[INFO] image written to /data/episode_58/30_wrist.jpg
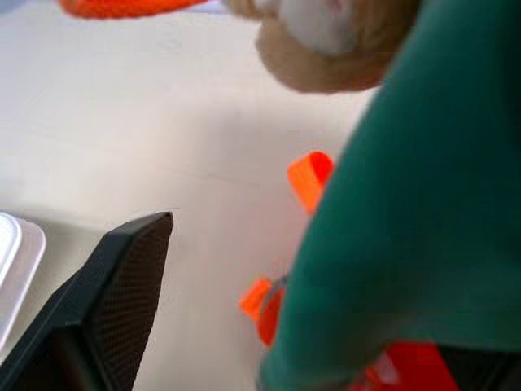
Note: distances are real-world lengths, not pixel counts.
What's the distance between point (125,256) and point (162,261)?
2.5 cm
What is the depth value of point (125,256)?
7.0 cm
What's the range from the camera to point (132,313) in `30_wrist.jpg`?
7.1 cm
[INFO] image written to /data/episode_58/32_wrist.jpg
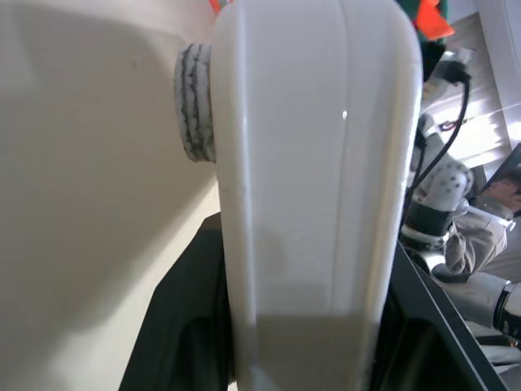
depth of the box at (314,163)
5.6 cm
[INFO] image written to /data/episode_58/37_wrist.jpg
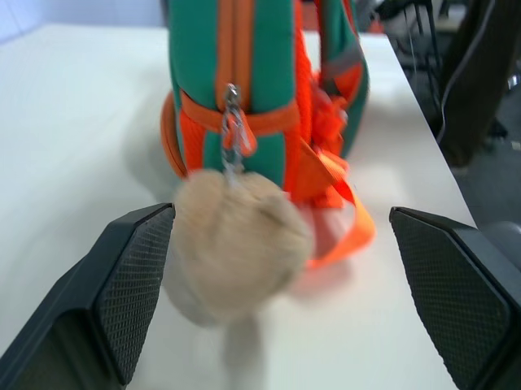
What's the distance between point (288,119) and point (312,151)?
4.0 cm
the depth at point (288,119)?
17.2 cm
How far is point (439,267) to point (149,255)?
7.2 cm
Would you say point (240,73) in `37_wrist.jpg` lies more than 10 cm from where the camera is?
yes
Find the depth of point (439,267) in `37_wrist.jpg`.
7.7 cm
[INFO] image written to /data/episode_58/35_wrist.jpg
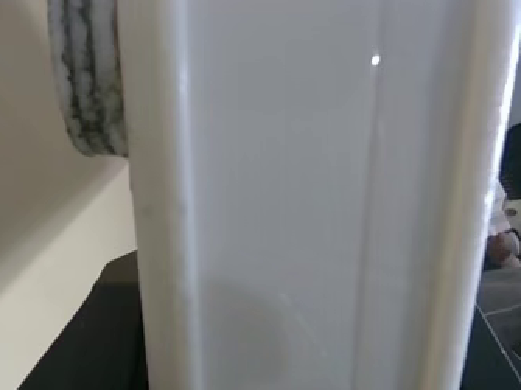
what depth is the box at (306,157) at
5.6 cm
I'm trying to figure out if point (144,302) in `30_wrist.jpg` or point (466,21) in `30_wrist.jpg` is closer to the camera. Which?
point (466,21) in `30_wrist.jpg`
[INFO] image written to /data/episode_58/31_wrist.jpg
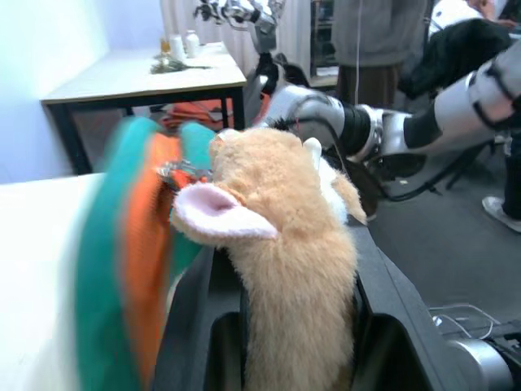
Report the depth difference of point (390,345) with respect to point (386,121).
-31.0 cm
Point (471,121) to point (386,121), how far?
8.7 cm
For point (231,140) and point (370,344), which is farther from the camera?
point (231,140)
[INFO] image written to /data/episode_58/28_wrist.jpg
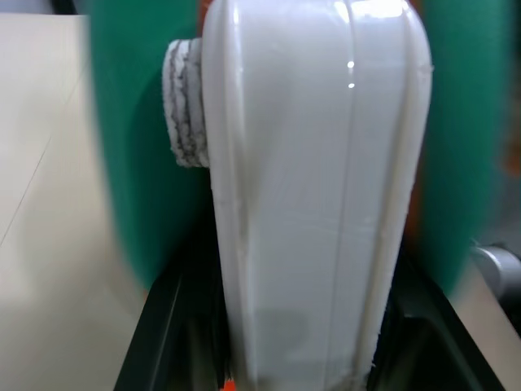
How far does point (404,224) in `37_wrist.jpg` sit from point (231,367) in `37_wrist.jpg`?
13.2 cm
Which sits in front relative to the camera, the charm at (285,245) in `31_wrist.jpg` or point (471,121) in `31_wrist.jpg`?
the charm at (285,245) in `31_wrist.jpg`
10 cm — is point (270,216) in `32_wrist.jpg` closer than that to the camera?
yes
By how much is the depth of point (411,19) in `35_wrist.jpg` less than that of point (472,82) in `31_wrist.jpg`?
24.6 cm
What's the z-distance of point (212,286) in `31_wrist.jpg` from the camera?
6.3 cm
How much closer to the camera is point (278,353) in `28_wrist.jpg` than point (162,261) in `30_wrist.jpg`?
3.3 cm
